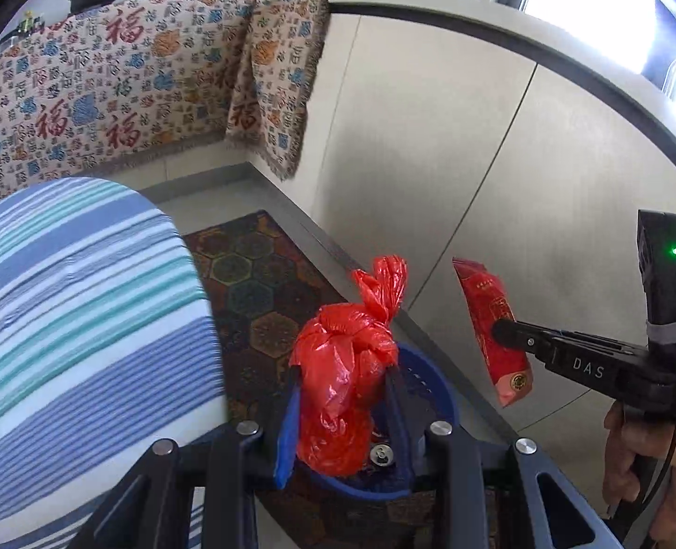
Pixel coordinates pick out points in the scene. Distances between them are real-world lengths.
Q: Judging from the image, how far is pixel (340, 541) from pixel (507, 227)?
A: 67.0 centimeters or so.
Q: Say the depth of pixel (185, 184).
A: Roughly 94.9 centimeters.
Q: How far does pixel (533, 225) lie from the point of view of this shot?
A: That's 38.5 centimeters.
Q: Range to pixel (135, 155)?
A: It's roughly 70.9 centimeters from the lens.
